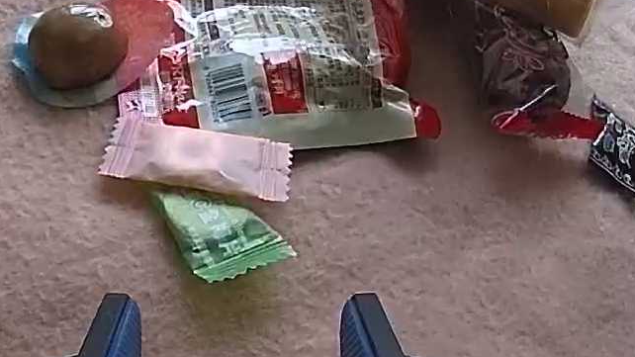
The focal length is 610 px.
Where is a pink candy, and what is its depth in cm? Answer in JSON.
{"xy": [193, 158], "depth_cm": 16.1}
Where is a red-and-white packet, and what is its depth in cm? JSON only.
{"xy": [281, 69], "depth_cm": 18.2}
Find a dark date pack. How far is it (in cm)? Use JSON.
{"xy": [519, 64], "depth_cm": 19.3}
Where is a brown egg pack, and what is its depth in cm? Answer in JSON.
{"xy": [75, 45], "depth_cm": 16.8}
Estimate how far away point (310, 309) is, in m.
0.15
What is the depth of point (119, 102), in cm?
17.5
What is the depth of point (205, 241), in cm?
14.7
